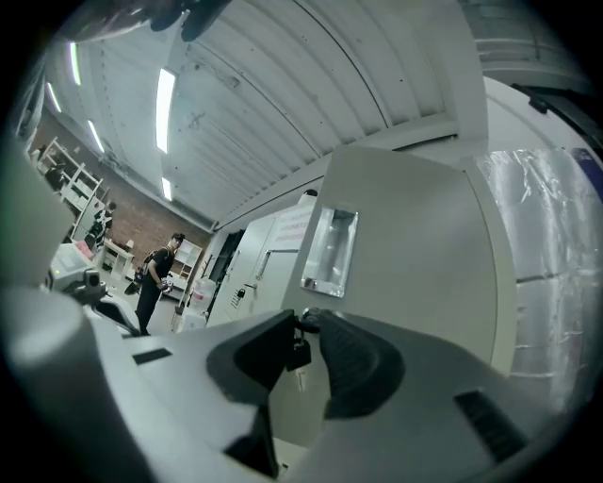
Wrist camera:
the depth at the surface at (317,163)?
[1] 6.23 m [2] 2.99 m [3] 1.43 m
[3]
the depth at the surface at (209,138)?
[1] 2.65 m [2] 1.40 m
[2]
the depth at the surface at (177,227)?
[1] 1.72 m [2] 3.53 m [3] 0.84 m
[2]
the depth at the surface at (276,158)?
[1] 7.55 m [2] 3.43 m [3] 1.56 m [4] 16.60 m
[3]
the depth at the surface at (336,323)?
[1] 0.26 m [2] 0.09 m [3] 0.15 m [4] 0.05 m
[2]
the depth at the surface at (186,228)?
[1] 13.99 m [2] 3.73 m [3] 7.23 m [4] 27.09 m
[2]
